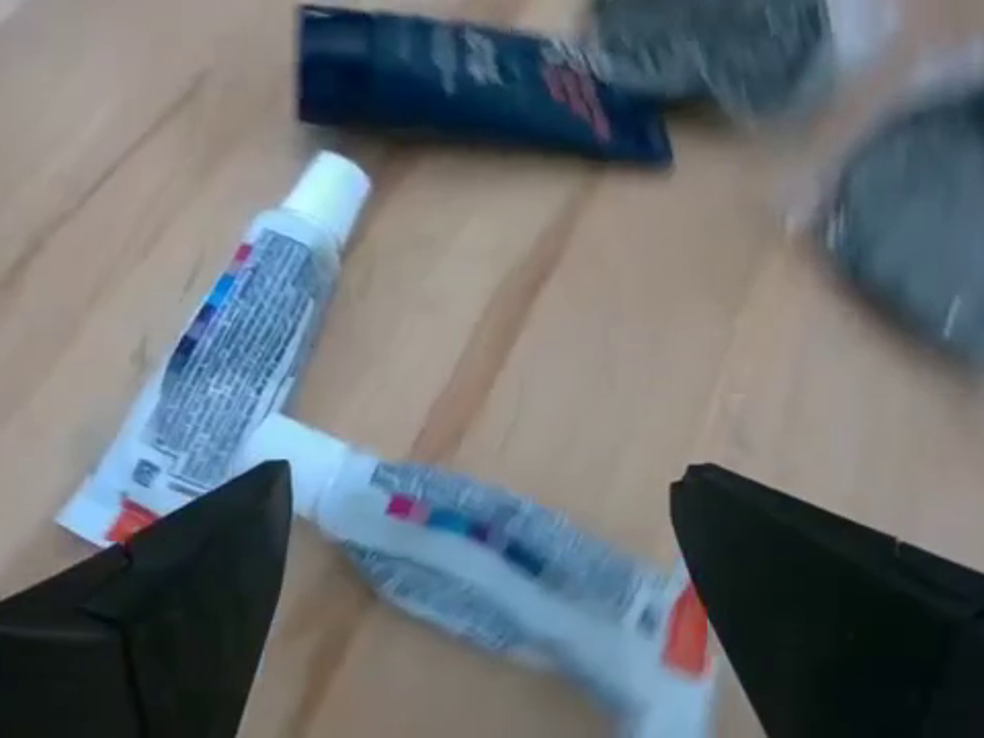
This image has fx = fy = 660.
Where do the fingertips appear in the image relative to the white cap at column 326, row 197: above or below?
The fingertips appear below the white cap at column 326, row 197 in the image.
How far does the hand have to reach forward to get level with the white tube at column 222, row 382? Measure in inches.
The fingertips would draw even with the white tube at column 222, row 382 after a forward move of 1.4 inches.
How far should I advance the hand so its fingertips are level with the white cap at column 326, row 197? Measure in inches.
Projected onto the approach axis, the distance from the fingertips to the white cap at column 326, row 197 comes to 2.6 inches.
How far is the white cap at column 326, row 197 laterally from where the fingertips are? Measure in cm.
The side offset from the fingertips to the white cap at column 326, row 197 works out to 3.1 centimeters left.
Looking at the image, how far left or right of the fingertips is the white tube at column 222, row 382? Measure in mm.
Centering the tool tip on the white tube at column 222, row 382 calls for a sideways translation of 51 millimeters left.
